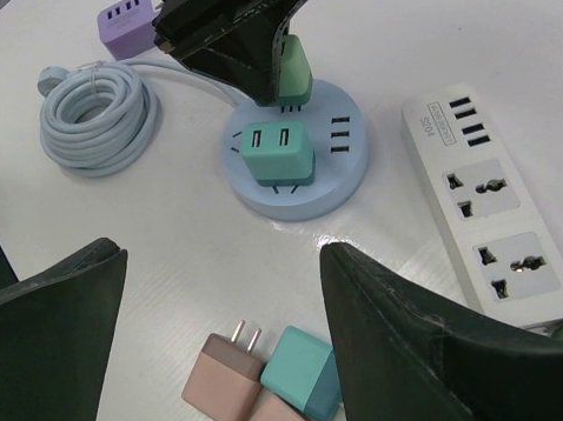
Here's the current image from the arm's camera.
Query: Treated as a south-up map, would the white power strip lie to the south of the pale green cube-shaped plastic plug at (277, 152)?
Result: no
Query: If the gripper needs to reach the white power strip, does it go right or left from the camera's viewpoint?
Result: right
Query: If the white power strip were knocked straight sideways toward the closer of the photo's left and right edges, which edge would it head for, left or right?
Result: right
